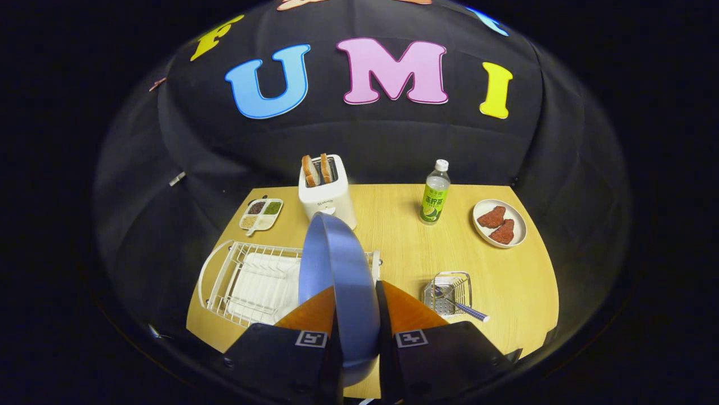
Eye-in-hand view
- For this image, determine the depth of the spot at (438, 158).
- The range from the camera to the spot at (438, 158) is 66.0cm.
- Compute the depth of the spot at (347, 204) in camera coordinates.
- The spot at (347, 204) appears at a camera distance of 43.5cm.
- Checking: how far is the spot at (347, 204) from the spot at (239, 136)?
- Measured in 3D, the distance from the spot at (347, 204) to the spot at (239, 136) is 56.7cm.
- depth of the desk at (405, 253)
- The desk at (405, 253) is at a depth of 43.4cm.
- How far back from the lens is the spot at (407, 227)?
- Looking through the camera, the spot at (407, 227) is about 50.0cm away.
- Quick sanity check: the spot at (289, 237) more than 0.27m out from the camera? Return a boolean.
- True
